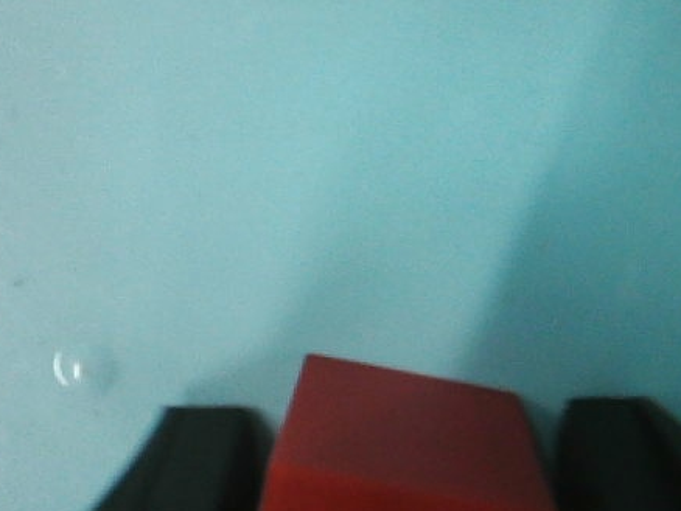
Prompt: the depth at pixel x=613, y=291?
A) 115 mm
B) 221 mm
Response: A

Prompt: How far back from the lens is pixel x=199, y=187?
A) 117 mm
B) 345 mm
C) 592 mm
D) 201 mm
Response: A

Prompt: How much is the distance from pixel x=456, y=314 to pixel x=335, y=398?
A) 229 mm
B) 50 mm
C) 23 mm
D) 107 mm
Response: C

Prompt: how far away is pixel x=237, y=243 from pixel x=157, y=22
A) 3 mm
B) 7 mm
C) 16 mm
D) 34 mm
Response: D

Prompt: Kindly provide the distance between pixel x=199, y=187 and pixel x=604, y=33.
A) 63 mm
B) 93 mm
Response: A

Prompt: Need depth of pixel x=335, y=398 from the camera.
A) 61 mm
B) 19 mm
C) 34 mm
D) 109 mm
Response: D

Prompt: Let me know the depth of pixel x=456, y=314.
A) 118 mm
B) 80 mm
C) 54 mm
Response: A

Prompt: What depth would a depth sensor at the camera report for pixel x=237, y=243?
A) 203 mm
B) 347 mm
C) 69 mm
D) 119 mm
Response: D

